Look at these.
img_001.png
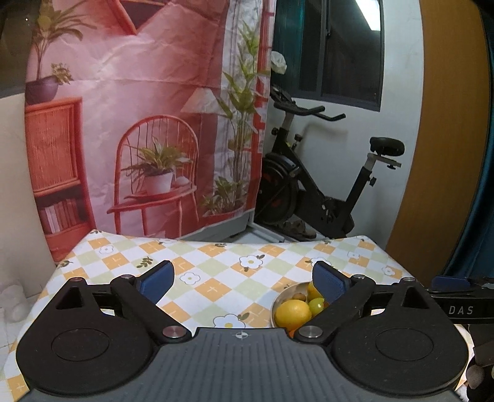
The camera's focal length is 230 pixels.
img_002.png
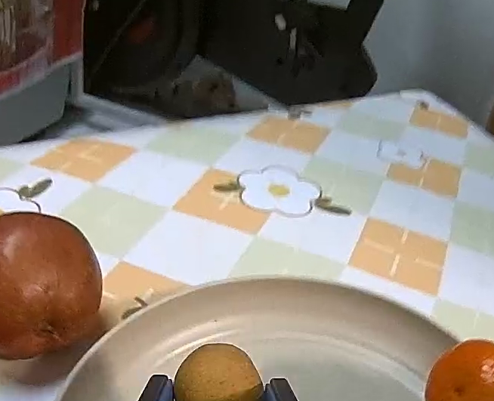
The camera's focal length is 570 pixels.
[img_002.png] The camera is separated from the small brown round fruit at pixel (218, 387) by 14.4cm.
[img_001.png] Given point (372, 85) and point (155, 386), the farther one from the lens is point (372, 85).
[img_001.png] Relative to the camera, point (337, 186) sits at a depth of 150.7cm.
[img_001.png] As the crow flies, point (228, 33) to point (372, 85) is 99.2cm.
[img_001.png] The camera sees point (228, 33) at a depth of 89.1cm.
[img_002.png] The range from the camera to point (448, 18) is 124.3cm.
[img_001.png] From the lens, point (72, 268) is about 42.3cm away.
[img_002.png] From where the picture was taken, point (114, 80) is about 135.4cm away.
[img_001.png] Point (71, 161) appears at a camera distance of 60.8cm.
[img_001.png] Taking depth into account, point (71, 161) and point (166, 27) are 62.3cm apart.
